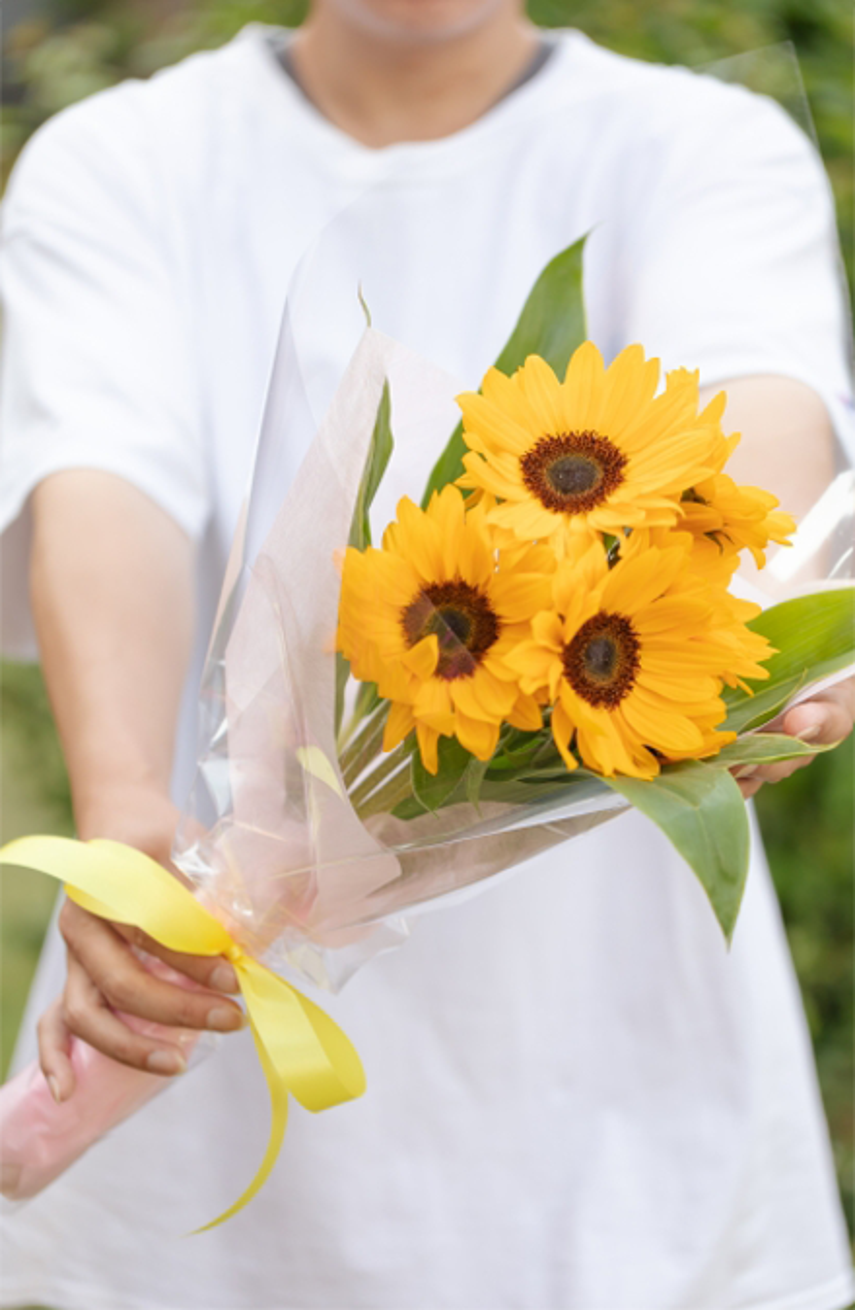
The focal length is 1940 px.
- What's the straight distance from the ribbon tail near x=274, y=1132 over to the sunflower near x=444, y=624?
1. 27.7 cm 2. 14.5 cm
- 1
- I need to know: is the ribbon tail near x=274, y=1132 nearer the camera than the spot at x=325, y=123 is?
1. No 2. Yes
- 2
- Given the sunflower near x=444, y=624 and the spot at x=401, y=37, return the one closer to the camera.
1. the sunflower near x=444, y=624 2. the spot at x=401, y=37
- 1
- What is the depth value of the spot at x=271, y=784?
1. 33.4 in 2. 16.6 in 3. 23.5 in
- 1
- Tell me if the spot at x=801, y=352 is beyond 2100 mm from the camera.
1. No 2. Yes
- 1
